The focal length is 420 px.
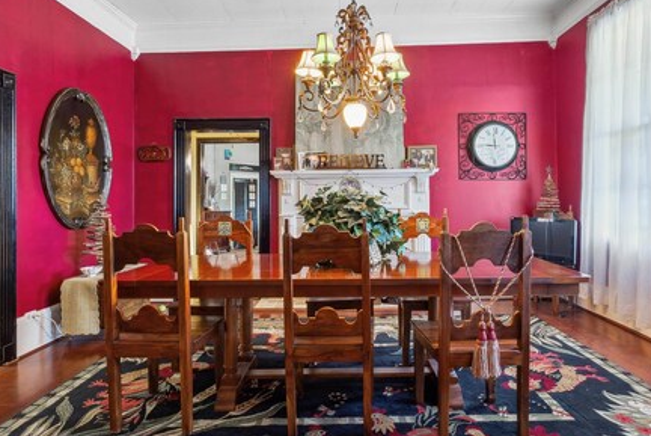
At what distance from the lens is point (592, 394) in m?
2.41

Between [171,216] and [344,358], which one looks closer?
[344,358]

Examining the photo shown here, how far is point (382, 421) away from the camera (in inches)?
86.3

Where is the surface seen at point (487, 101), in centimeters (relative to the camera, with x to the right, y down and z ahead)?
(193, -138, 487)

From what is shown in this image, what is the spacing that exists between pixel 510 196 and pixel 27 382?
4777 millimetres

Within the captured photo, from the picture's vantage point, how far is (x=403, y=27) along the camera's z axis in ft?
15.9

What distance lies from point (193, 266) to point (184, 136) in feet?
10.2

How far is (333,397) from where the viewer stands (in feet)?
8.14

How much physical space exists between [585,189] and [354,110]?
2.78 meters

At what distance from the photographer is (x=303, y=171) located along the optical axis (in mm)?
4877

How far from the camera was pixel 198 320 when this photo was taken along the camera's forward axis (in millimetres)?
2507

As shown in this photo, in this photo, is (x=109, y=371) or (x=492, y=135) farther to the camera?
(x=492, y=135)

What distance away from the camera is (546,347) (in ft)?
10.4

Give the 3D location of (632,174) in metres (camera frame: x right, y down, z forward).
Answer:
(2.56, -0.37, 3.39)

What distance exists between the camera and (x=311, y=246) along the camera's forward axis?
189 cm

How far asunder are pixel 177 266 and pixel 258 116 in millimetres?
3429

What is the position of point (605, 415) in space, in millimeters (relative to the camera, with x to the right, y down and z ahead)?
(1464, 1028, 2173)

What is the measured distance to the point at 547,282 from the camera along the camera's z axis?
192 cm

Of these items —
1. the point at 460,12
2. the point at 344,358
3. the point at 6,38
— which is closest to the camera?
the point at 344,358

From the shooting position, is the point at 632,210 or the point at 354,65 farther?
the point at 632,210

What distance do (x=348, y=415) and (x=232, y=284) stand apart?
0.94 m

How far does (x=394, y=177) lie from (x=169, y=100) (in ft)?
9.41

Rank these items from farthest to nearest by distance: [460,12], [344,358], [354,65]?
1. [460,12]
2. [354,65]
3. [344,358]
